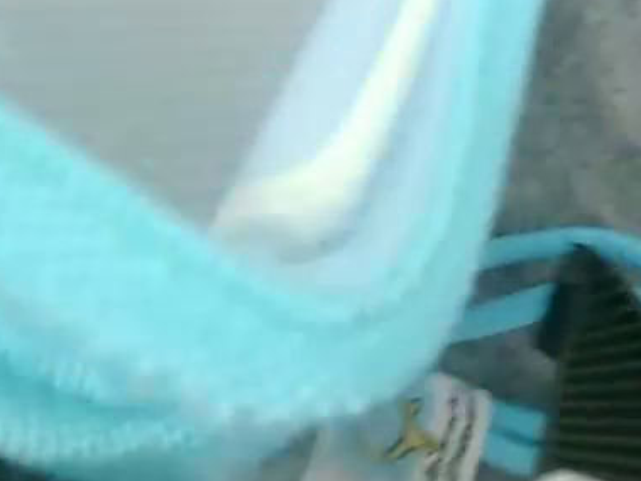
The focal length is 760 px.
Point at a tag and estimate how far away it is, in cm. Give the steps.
Location: (396, 469)
Edges: (322, 432), (475, 470)
Apparent size = sqrt((475 - 322)^2 + (470 - 432)^2) = 158 px
True size ≈ 2.9 cm
Distance from the camera = focal length * true size / apparent size = 760 * 2.9 / 158 = 13.9 cm
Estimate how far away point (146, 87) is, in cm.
15.8
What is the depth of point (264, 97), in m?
0.16
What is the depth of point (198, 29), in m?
0.16
